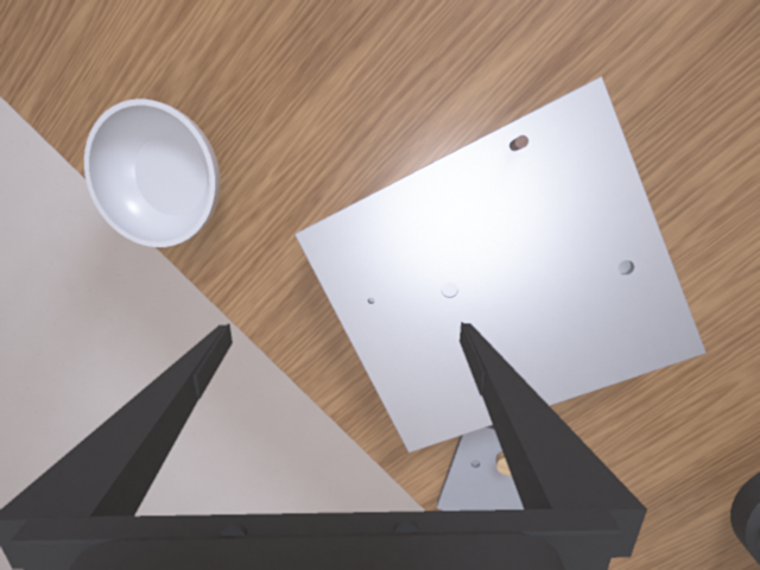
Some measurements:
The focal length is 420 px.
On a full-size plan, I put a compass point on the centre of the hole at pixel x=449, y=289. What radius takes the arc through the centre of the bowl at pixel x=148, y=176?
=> approximately 217 mm
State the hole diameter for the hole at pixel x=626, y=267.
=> approximately 9 mm
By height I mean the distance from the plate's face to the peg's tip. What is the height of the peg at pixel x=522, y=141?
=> approximately 24 mm
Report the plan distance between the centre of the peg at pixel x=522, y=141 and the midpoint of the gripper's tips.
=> approximately 110 mm
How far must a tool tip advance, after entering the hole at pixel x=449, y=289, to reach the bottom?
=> approximately 3 mm
